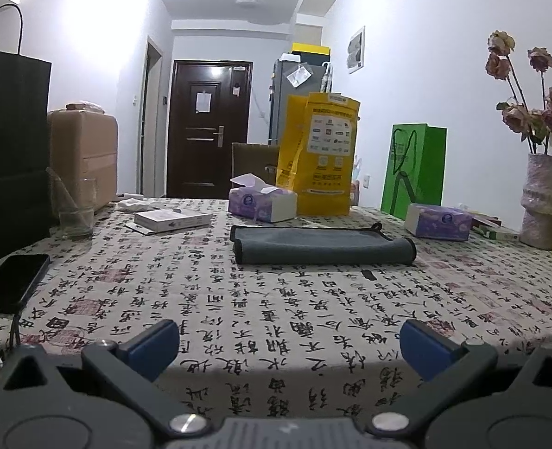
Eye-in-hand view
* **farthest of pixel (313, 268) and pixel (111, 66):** pixel (111, 66)
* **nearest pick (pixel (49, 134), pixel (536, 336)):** pixel (536, 336)
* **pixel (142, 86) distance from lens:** 3460 millimeters
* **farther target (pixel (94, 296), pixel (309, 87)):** pixel (309, 87)
